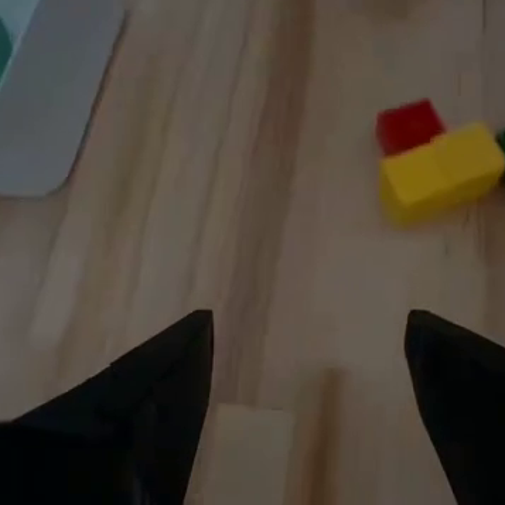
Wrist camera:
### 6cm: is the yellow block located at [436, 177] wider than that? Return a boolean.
False

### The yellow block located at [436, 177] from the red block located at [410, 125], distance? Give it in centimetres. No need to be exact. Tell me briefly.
It comes to 4cm.

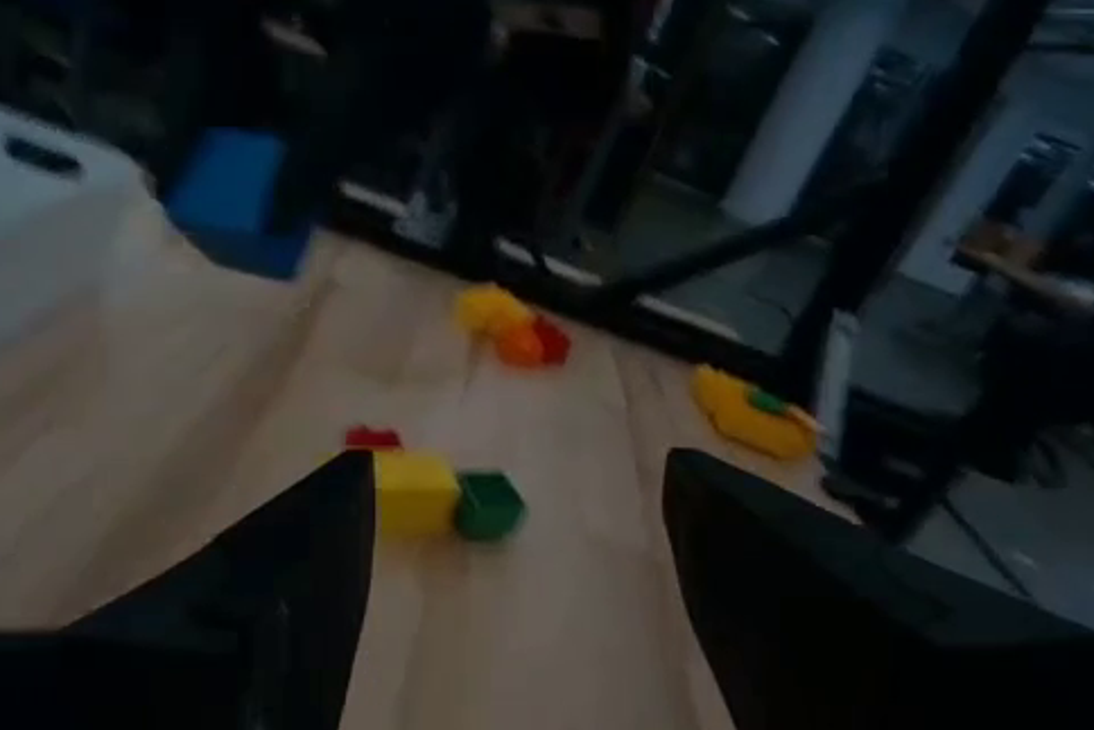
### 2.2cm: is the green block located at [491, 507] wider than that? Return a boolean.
True

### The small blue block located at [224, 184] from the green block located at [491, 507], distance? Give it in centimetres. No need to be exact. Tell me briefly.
It comes to 24cm.

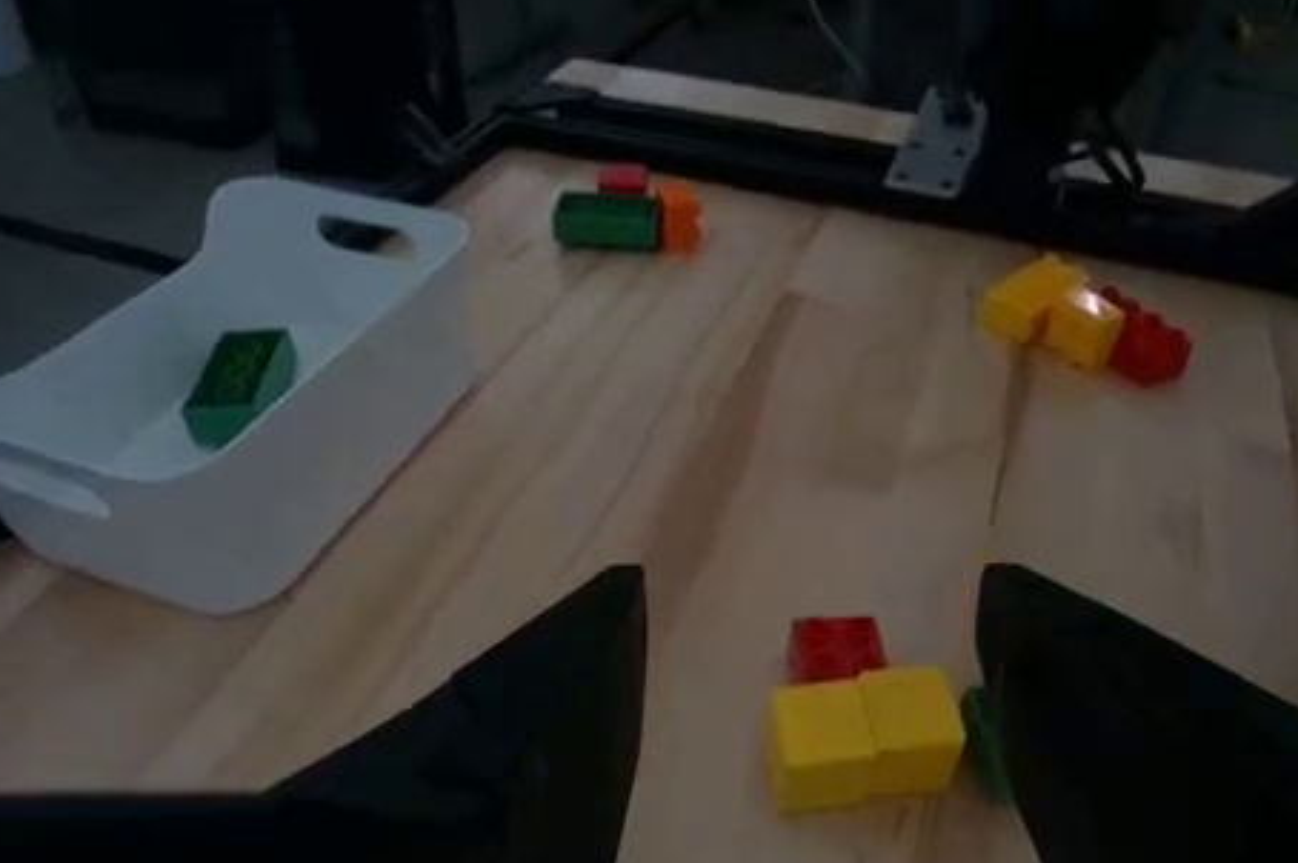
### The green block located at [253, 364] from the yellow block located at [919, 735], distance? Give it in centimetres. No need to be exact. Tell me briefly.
It comes to 35cm.

